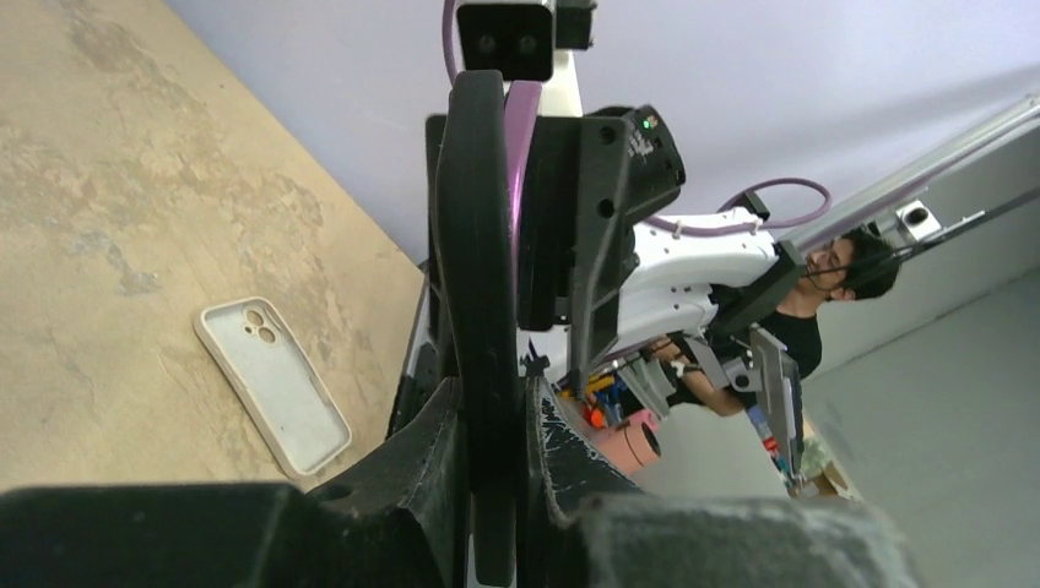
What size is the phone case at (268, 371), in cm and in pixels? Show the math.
Real size ≈ 15.4 cm
Opposite edges: (226, 304), (327, 464)
Size in pixels = √((327 − 226)² + (464 − 304)²) = 189 px
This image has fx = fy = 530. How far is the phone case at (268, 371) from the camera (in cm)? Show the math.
Distance = focal length × real size / size in pixels = 530 × 15.4 / 189 = 43.2 cm
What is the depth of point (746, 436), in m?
2.794
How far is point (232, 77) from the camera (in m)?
0.617
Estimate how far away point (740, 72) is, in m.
0.670
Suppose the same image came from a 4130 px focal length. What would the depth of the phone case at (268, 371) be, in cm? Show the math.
Distance = focal length × real size / size in pixels = 4130 × 15.4 / 189 = 336.5 cm
